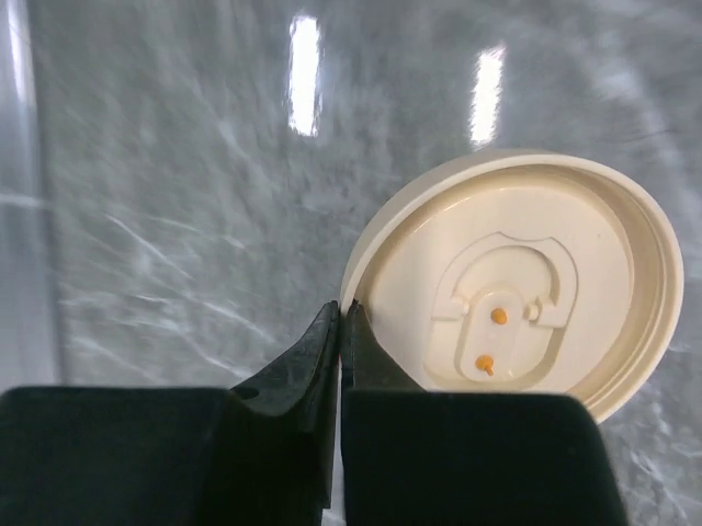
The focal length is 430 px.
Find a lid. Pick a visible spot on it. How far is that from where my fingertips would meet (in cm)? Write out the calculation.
Where the fingertips would meet: at (343, 314), depth ≈ 14.9 cm
Lid: at (518, 271), depth ≈ 14.5 cm
Forward = object depth - fingertip depth = 14.5 - 14.9 = -0.4 cm
Right of the fingertips ≈ 5.9 cm
Down from the fingertips ≈ -1.5 cm
Distance = sqrt(forward^2 + right^2 + down^2) = sqrt((-0.4)^2 + 5.9^2 + (-1.5)^2) = 6.1 cm
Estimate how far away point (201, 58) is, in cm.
19.3
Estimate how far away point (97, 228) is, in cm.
21.8
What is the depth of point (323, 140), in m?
0.195
